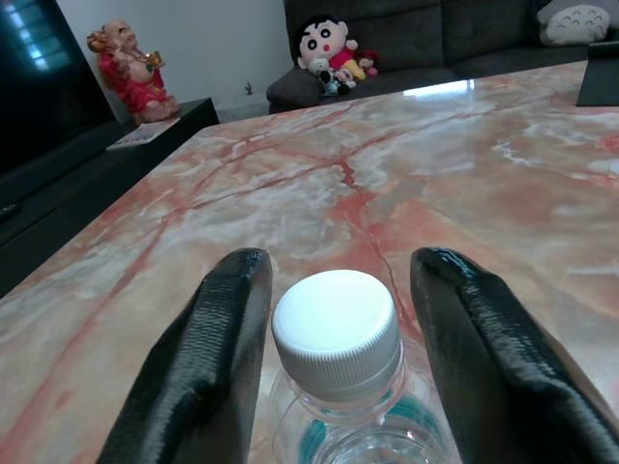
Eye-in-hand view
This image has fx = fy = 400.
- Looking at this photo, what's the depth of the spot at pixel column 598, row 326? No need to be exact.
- Around 22 centimetres
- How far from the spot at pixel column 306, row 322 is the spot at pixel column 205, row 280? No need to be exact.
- Around 3 centimetres
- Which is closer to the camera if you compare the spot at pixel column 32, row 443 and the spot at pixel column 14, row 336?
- The spot at pixel column 32, row 443
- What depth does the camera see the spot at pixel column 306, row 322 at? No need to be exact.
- Around 9 centimetres
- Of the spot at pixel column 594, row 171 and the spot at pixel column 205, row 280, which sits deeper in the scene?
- The spot at pixel column 594, row 171
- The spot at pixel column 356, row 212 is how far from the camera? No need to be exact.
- Around 38 centimetres
